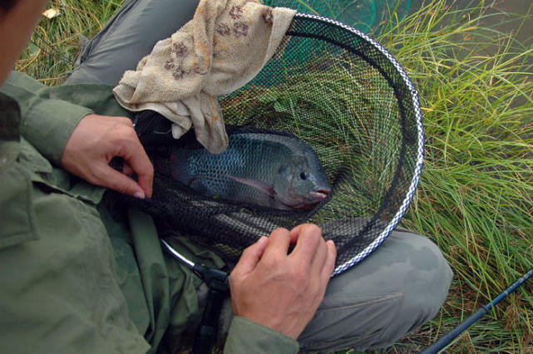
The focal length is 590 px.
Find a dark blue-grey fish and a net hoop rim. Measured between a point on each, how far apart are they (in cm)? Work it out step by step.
Dark blue-grey fish: at (256, 170), depth ≈ 101.9 cm
Net hoop rim: at (418, 147), depth ≈ 78.6 cm
Difference in the image plane ≈ 22.1 cm
Depth difference = 101.9 − 78.6 = 23.3 cm
Total distance = √(difference in the image plane² + depth difference²) = √(22.1² + 23.3²) = 32.1 cm
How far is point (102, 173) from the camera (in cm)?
76.2
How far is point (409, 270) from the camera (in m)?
0.796
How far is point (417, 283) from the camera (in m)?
0.791
